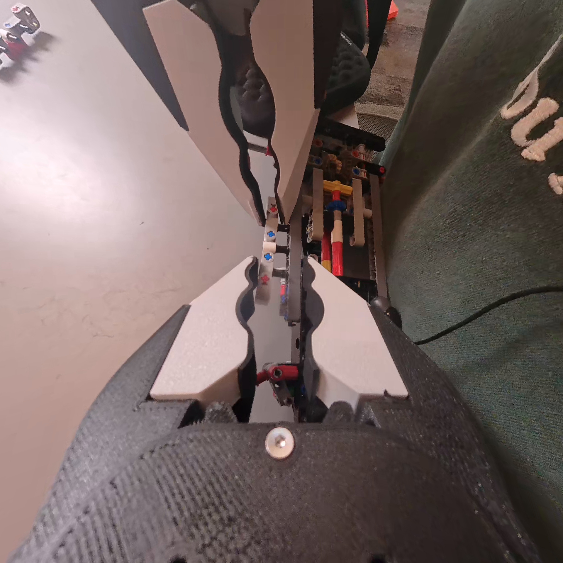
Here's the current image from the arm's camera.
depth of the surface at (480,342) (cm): 10.2
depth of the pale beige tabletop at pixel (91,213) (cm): 19.5
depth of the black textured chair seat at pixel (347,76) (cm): 25.8
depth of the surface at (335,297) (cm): 9.9
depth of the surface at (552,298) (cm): 7.9
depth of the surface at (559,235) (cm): 7.7
